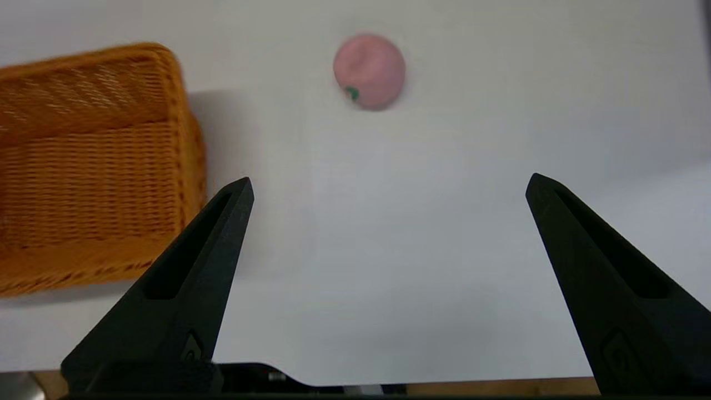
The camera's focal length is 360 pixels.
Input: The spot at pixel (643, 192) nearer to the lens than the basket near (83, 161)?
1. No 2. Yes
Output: 2
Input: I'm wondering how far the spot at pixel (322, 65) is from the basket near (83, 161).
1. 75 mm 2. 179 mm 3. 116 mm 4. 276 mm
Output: 4
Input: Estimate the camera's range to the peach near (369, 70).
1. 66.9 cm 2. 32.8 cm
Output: 2
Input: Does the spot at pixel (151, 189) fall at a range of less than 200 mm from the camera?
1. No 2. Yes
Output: 1
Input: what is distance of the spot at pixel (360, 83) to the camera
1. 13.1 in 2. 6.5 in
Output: 1
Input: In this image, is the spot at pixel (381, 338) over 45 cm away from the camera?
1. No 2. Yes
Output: 1
